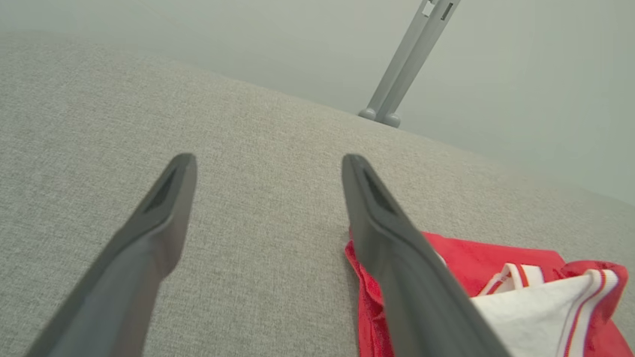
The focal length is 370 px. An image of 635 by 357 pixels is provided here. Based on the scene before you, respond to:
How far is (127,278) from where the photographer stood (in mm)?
69

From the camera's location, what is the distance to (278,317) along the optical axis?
228mm

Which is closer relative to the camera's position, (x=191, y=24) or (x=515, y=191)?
(x=515, y=191)

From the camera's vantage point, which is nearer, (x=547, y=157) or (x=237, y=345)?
(x=237, y=345)

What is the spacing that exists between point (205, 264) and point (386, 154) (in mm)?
250

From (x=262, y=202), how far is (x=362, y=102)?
0.577 m

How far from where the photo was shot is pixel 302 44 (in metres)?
0.705

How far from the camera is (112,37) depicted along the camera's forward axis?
63.5 cm

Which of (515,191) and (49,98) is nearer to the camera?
(49,98)

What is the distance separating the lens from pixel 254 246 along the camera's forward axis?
0.257 meters

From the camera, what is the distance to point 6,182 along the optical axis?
0.211 metres

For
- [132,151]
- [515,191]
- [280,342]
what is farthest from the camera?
[515,191]

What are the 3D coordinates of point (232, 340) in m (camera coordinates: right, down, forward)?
(-0.047, 0.091, 0.207)

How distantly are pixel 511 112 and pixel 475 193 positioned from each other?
537 mm

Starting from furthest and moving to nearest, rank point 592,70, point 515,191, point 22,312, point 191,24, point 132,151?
point 592,70 > point 191,24 > point 515,191 > point 132,151 > point 22,312

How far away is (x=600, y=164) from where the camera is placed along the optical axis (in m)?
0.988

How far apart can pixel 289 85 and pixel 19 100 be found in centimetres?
54.8

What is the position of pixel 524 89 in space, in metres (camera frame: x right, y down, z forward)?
(0.435, -0.191, 0.829)

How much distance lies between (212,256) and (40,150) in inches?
5.97

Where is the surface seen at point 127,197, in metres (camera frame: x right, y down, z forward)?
(-0.132, 0.014, 0.241)

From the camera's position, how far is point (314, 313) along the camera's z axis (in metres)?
0.240

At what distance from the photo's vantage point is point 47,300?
17.9 cm

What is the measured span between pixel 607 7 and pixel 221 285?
873 millimetres
